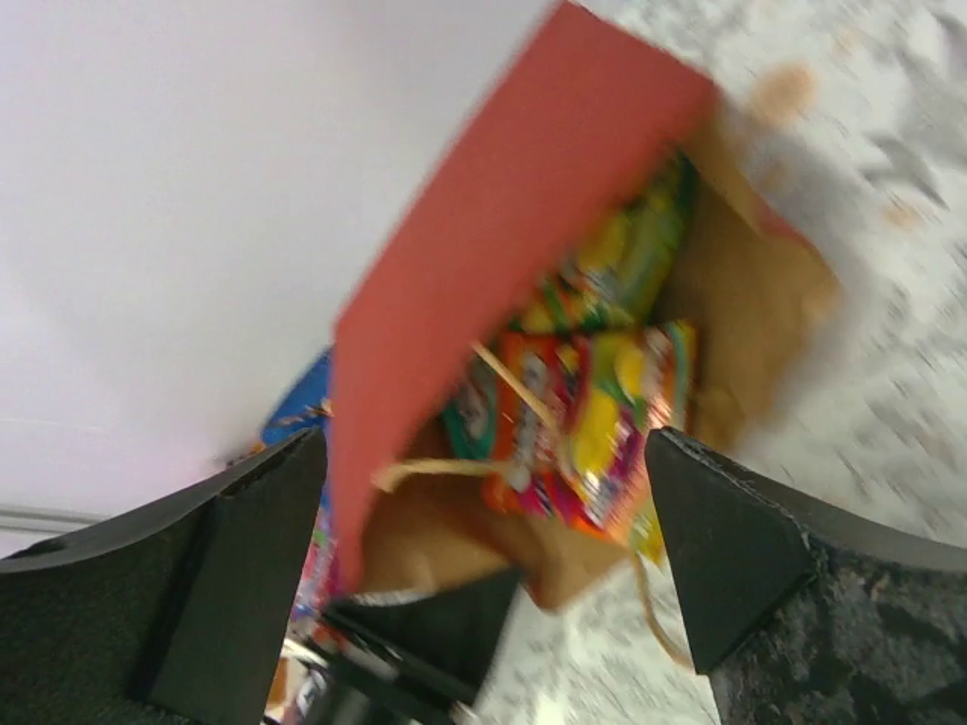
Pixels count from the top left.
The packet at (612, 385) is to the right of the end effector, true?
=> Yes
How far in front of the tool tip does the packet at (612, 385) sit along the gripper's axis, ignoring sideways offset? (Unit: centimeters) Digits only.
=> 14.4
